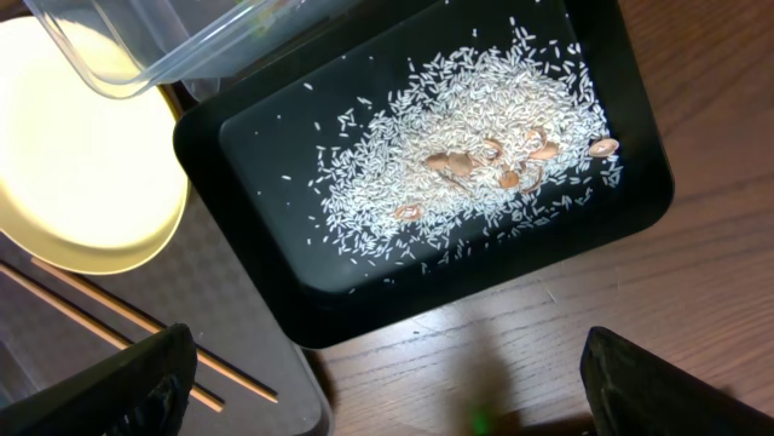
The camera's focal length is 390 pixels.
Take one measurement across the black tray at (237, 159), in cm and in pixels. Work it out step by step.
Actual size ~ 27.1 cm
Opposite edges: (220, 225), (636, 70)
Size in pixels = sqrt((636 - 220)**2 + (225 - 70)**2) = 444 px
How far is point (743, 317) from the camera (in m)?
0.287
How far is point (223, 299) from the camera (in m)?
0.327
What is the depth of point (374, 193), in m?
0.285
